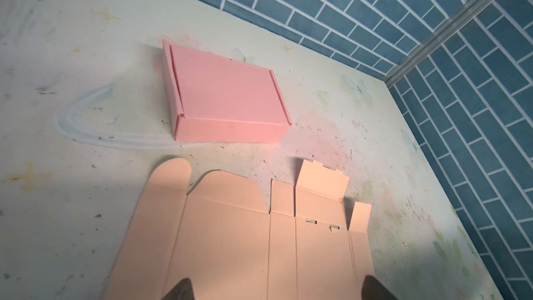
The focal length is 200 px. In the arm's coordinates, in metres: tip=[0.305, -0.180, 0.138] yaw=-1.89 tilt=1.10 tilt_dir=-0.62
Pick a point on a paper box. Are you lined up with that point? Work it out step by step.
Paper box: pixel (276, 269)
Going straight down, the gripper lands at: (203, 295)
Error right in the picture ≈ 0.078 m
Error up in the picture ≈ 0.024 m
Picture right, in the arm's axes = (cos(yaw), sin(yaw)) = (cos(-1.89), sin(-1.89)) = (-0.314, -0.949)
Picture up, in the arm's axes = (-sin(yaw), cos(yaw)) = (0.949, -0.314)
Move = error right × picture right + error up × picture up = 0.078 × (-0.314, -0.949) + 0.024 × (0.949, -0.314) = (-0.002, -0.082) m
Target = tip + move = (0.305, -0.180) + (-0.002, -0.082) = (0.303, -0.262) m
Length of the move = √((-0.002)² + (-0.082)²) = 0.082 m
Lined up (within 0.02 m)? 0.082 ≥ 0.02, so no
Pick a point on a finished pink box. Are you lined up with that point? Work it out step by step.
Finished pink box: pixel (227, 105)
Going straight down, the gripper lands at: (203, 295)
Error right in the picture ≈ -0.017 m (measured parallel to the ground, though from here the point appears right of the landing spot)
Error up in the picture ≈ 0.185 m
Picture right, in the arm's axes = (cos(yaw), sin(yaw)) = (cos(-1.89), sin(-1.89)) = (-0.314, -0.949)
Picture up, in the arm's axes = (-sin(yaw), cos(yaw)) = (0.949, -0.314)
Move = error right × picture right + error up × picture up = -0.017 × (-0.314, -0.949) + 0.185 × (0.949, -0.314) = (0.181, -0.042) m
Target = tip + move = (0.305, -0.180) + (0.181, -0.042) = (0.486, -0.222) m
Length of the move = √(0.181² + (-0.042)²) = 0.186 m
Lined up (within 0.02 m)? 0.186 ≥ 0.02, so no
